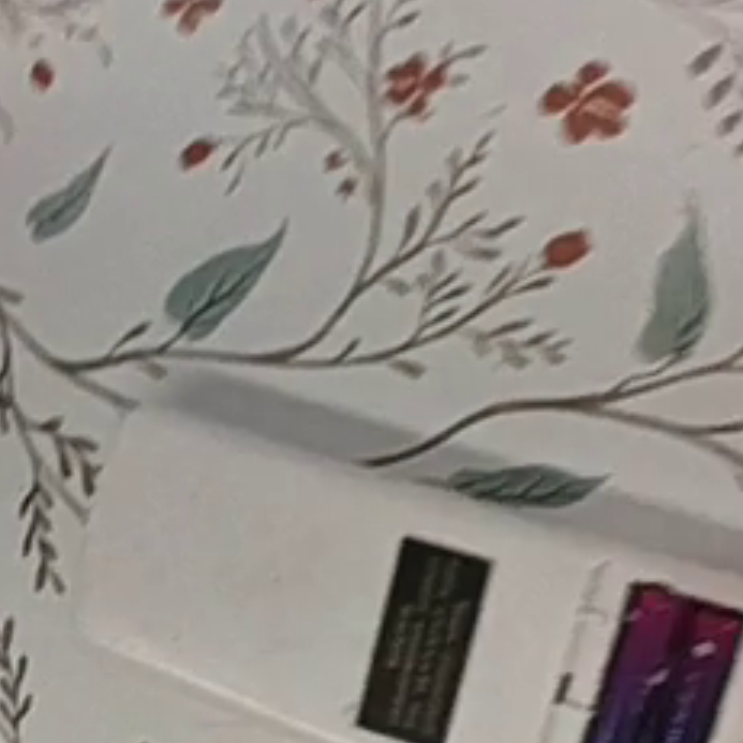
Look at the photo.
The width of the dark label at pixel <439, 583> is 1.6 cm.
